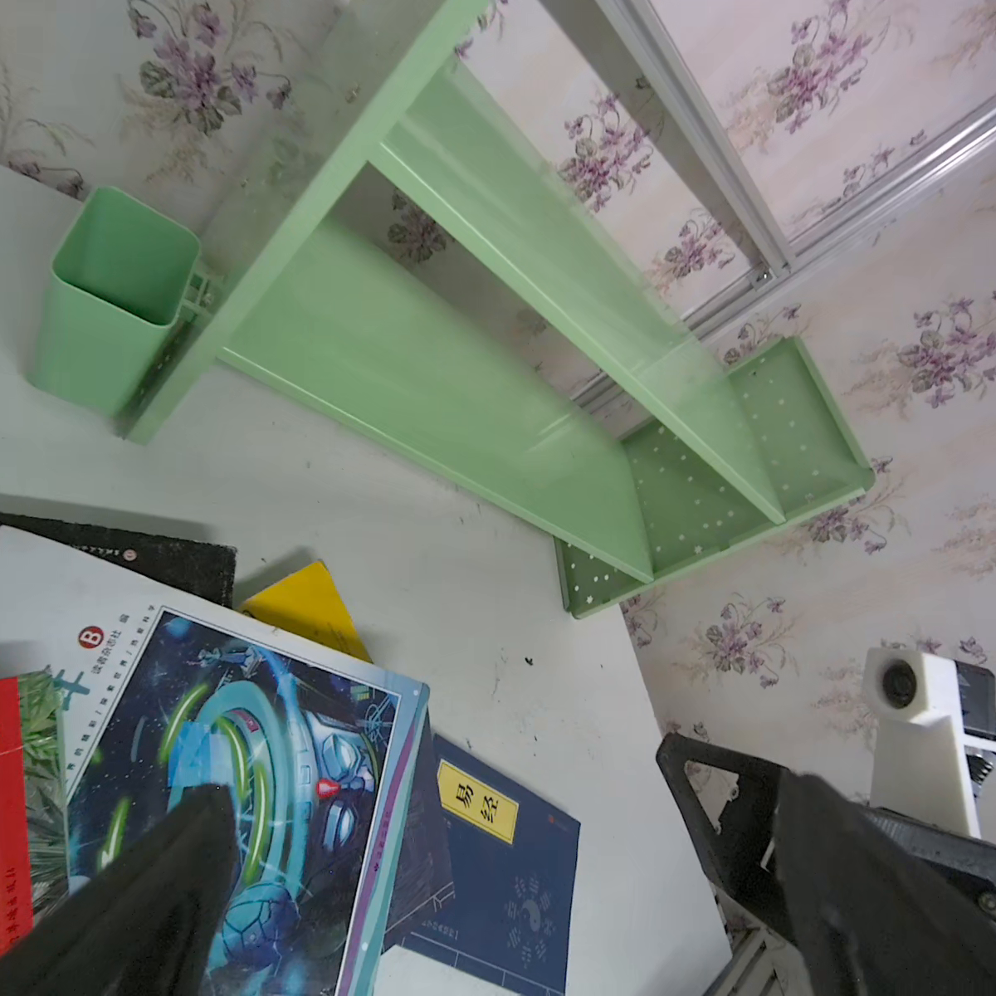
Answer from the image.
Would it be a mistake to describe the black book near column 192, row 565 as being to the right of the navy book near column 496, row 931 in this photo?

Yes.

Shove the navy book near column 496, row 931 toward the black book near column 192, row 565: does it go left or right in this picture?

Left.

